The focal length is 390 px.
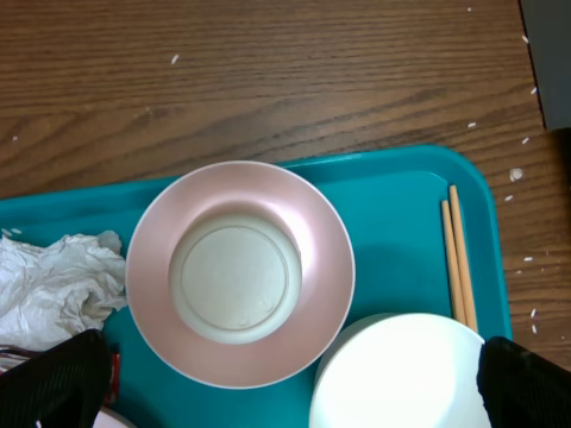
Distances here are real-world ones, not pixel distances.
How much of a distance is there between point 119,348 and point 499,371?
22.5 cm

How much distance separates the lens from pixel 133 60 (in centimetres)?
24.8

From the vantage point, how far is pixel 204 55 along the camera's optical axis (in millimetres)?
252

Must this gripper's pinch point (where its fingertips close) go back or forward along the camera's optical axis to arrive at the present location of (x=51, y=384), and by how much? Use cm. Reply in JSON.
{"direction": "back", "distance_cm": 2.1}

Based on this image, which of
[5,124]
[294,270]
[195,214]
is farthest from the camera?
[5,124]

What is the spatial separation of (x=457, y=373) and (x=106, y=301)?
0.198 m

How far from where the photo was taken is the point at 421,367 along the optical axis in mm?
216

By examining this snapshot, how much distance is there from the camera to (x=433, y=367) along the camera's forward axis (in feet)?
0.711

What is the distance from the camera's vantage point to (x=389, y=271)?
0.850 feet

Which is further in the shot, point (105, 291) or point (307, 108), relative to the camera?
point (307, 108)

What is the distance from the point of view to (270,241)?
167 mm

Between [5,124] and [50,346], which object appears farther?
[5,124]

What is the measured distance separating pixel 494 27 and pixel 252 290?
0.829 feet

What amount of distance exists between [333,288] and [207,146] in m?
0.121

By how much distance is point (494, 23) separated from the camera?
268 mm

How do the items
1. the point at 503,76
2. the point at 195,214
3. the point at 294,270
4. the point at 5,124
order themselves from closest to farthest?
the point at 294,270 < the point at 195,214 < the point at 5,124 < the point at 503,76

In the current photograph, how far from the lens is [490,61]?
26.8cm

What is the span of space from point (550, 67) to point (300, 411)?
288 mm

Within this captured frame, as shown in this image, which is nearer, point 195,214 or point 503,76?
point 195,214

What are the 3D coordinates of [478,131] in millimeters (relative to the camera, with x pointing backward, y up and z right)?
(-267, 58, 136)

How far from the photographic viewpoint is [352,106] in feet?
0.852

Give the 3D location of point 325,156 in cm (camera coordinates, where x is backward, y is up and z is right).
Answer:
(-25.8, 3.8, 2.7)

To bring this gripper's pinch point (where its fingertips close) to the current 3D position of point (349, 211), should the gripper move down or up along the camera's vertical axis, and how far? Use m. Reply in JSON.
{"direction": "up", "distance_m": 0.036}

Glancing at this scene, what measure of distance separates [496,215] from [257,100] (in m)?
0.174

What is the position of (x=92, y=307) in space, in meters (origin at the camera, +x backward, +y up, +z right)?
(-0.202, -0.048, -0.100)

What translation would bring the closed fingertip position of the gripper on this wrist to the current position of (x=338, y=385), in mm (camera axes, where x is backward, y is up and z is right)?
(-115, -60, 27)

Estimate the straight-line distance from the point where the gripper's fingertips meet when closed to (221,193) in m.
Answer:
0.121
